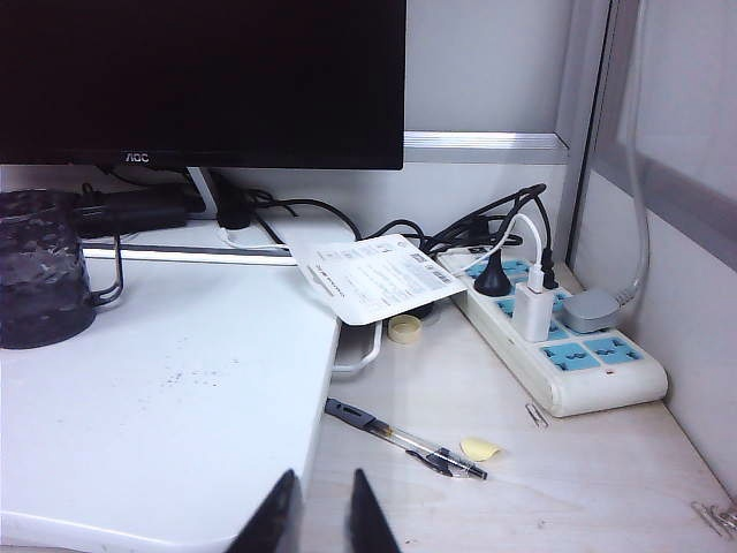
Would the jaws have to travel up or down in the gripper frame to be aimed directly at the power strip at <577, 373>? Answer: Down.
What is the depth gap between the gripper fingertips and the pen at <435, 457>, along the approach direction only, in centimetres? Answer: Around 17.3 cm.
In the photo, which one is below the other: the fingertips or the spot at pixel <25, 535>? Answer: The spot at pixel <25, 535>.
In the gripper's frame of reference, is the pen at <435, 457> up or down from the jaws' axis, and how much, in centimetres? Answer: 20.5 cm down.
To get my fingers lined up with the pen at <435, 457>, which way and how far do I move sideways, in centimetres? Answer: 4.6 cm to the right.
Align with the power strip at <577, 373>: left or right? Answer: Right.
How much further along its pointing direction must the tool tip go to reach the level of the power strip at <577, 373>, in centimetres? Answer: Around 23.3 cm.
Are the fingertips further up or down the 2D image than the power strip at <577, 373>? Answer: Down.
